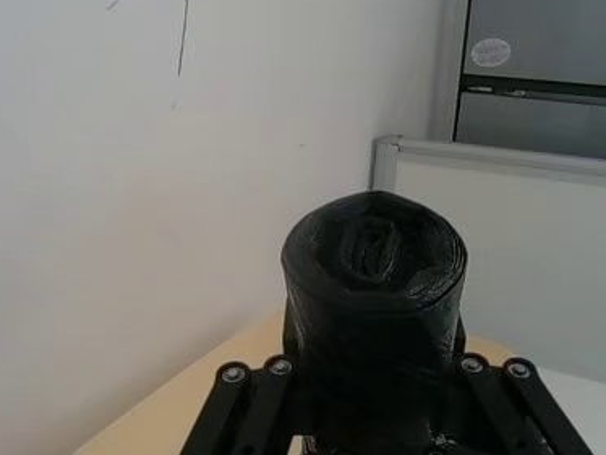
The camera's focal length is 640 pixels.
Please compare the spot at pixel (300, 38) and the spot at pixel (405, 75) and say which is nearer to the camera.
the spot at pixel (300, 38)
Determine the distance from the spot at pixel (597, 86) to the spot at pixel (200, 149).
approx. 84.7 cm
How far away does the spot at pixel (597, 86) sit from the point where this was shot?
approx. 111.9 cm
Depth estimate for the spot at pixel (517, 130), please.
approx. 119.6 cm
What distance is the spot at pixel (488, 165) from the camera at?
approx. 91.7 cm
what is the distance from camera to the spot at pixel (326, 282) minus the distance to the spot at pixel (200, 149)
approx. -43.8 cm
